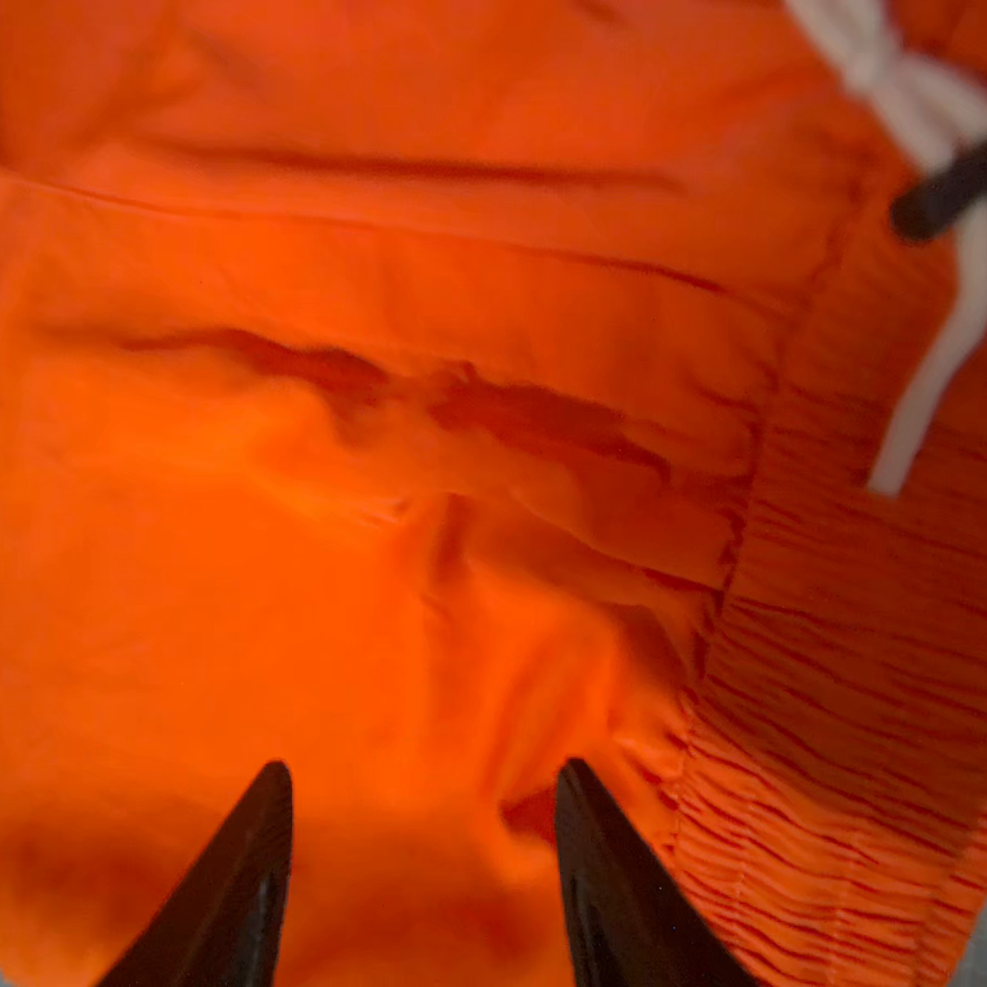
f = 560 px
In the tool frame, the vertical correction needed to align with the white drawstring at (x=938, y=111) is 9.8 centimeters up.
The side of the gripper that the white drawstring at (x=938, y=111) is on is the right.
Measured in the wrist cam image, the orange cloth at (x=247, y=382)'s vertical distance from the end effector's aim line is 4.7 centimeters up.
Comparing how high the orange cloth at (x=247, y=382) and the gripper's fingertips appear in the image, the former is higher.
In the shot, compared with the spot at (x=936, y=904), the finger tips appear higher.
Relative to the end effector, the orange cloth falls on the left.
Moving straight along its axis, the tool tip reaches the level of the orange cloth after 6.8 centimeters.
